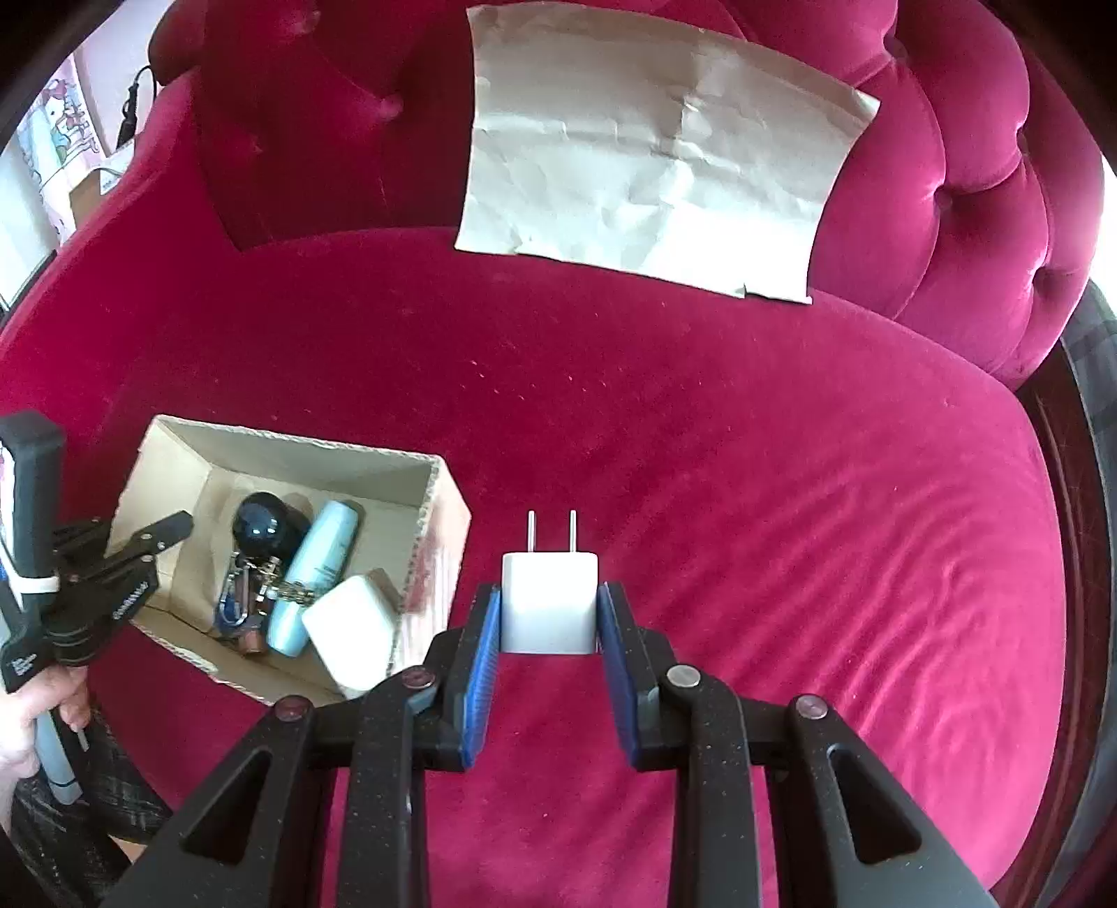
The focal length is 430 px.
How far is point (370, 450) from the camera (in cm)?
17.4
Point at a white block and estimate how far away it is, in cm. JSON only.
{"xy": [353, 640], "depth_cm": 17.1}
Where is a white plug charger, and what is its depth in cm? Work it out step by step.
Position in the image: (550, 601)
Edges: (501, 581), (599, 583)
Size in the image = √((599 − 501)² + (583 − 581)²) = 98 px
Physical size ≈ 2.7 cm
Depth = focal length × physical size ÷ size in the image = 430 × 2.7 ÷ 98 = 11.8 cm
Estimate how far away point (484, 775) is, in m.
0.168
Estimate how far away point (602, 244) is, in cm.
31.7
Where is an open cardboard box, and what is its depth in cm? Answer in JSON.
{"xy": [447, 517], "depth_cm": 18.6}
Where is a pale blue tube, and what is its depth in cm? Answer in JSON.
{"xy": [318, 573], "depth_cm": 19.0}
